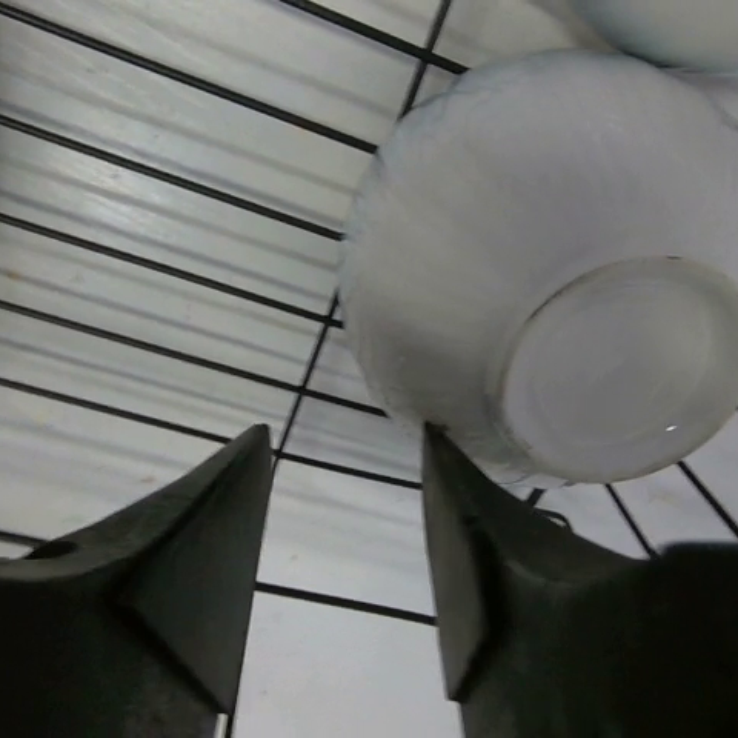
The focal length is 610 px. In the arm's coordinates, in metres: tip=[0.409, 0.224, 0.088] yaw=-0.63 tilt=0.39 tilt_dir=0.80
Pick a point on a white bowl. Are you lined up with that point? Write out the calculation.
White bowl: pixel (560, 272)
Going straight down, the gripper lands at: (341, 324)
Offset right in the picture ≈ 0.044 m
Offset up in the picture ≈ 0.047 m
Picture right, in the arm's axes = (cos(yaw), sin(yaw)) = (cos(-0.63), sin(-0.63)) = (0.808, -0.589)
Picture up, in the arm's axes = (-sin(yaw), cos(yaw)) = (0.589, 0.808)
Move = offset right × picture right + offset up × picture up = 0.044 × (0.808, -0.589) + 0.047 × (0.589, 0.808) = (0.063, 0.012) m
New position = tip + move = (0.409, 0.224) + (0.063, 0.012) = (0.472, 0.236) m
Length of the move = √(0.063² + 0.012²) = 0.064 m
Lined up (within 0.02 m)? 0.064 ≥ 0.02, so no
